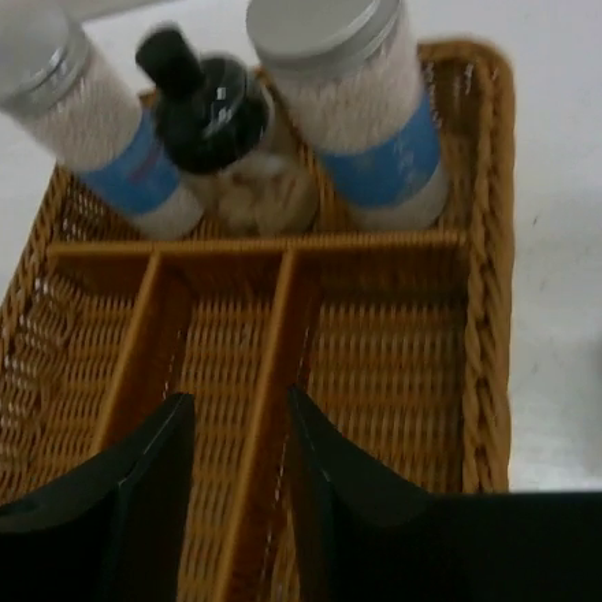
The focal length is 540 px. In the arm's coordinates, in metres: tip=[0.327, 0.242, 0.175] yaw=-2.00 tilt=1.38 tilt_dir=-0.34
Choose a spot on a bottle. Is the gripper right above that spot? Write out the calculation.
Bottle: at (43, 74)
Going straight down, the gripper lands at: (364, 499)
Gap right in the image ≈ -0.096 m
Gap up in the image ≈ 0.174 m
Image right, in the arm's axes = (cos(yaw), sin(yaw)) = (cos(-2.00), sin(-2.00)) = (-0.416, -0.909)
Image up, in the arm's axes = (-sin(yaw), cos(yaw)) = (0.909, -0.416)
Move = gap right × image right + gap up × image up = -0.096 × (-0.416, -0.909) + 0.174 × (0.909, -0.416) = (0.198, 0.015) m
New position = tip + move = (0.327, 0.242) + (0.198, 0.015) = (0.525, 0.257) m
Length of the move = √(0.198² + 0.015²) = 0.199 m
Lined up (within 0.02 m)? 0.199 ≥ 0.02, so no
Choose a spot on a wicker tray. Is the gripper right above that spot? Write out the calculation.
Wicker tray: at (389, 324)
Going straight down, the gripper lands at: (364, 499)
Gap right in the image ≈ 0.025 m
Gap up in the image ≈ 0.090 m
Image right, in the arm's axes = (cos(yaw), sin(yaw)) = (cos(-2.00), sin(-2.00)) = (-0.416, -0.909)
Image up, in the arm's axes = (-sin(yaw), cos(yaw)) = (0.909, -0.416)
Move = gap right × image right + gap up × image up = 0.025 × (-0.416, -0.909) + 0.090 × (0.909, -0.416) = (0.071, -0.060) m
New position = tip + move = (0.327, 0.242) + (0.071, -0.060) = (0.398, 0.182) m
Length of the move = √(0.071² + (-0.060)²) = 0.093 m
Lined up (within 0.02 m)? 0.093 ≥ 0.02, so no
